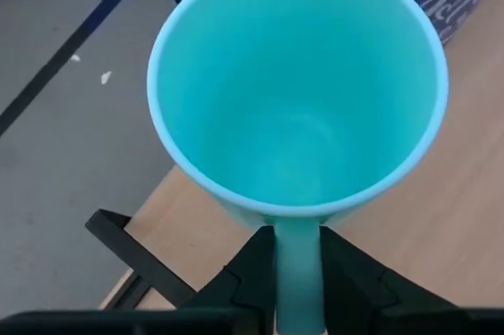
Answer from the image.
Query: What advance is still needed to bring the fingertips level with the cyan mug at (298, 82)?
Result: 0.055 metres
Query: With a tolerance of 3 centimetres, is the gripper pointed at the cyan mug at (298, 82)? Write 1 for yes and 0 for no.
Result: 0
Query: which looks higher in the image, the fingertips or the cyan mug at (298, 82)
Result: the cyan mug at (298, 82)
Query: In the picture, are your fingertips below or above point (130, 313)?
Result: above
